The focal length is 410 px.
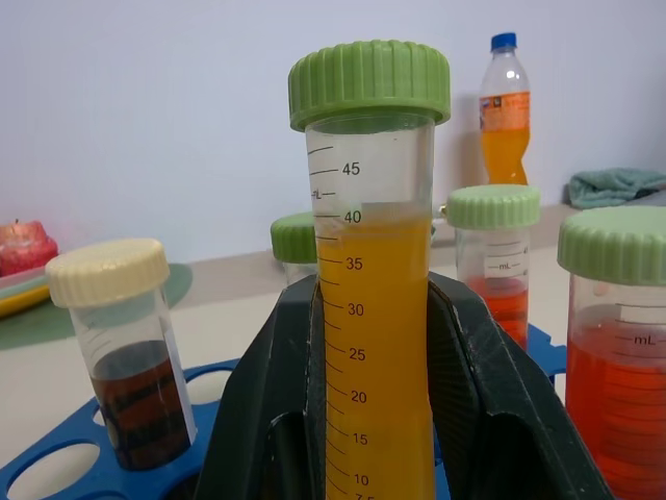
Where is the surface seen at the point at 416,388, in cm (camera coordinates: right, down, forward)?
(1.8, 3.0, 8.9)

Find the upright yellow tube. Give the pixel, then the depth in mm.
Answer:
[376,313], 84 mm

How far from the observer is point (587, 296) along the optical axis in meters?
0.109

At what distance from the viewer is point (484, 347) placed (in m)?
0.066

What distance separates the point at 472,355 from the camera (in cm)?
6.5

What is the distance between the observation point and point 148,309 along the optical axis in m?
0.135

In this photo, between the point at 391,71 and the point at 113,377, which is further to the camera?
the point at 113,377

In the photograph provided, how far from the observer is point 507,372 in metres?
0.062

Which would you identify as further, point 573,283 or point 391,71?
point 573,283

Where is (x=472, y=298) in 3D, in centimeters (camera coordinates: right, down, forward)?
(2.7, 0.9, 7.9)

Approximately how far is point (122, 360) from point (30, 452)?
67mm

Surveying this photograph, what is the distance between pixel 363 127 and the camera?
79 millimetres

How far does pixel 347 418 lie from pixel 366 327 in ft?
0.074

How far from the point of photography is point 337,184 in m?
0.083

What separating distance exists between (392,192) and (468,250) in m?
0.094

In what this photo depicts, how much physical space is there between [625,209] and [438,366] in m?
0.079

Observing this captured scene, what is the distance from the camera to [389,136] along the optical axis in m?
0.079

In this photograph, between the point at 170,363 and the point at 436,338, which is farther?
the point at 170,363
